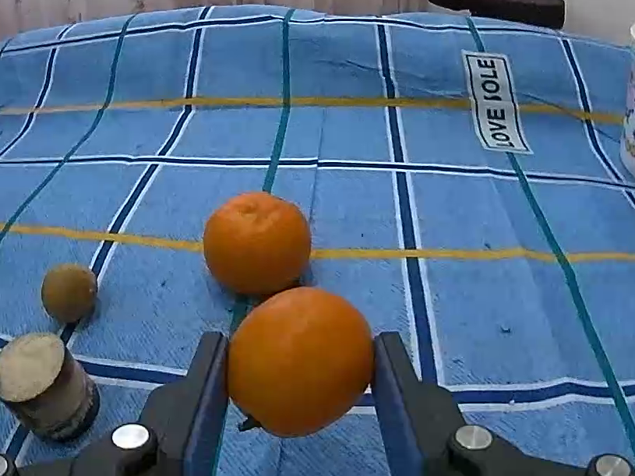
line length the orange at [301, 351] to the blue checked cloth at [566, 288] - 15.0 cm
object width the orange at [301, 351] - 3.4 cm
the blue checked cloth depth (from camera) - 19.3 cm
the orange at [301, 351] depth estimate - 10.7 cm
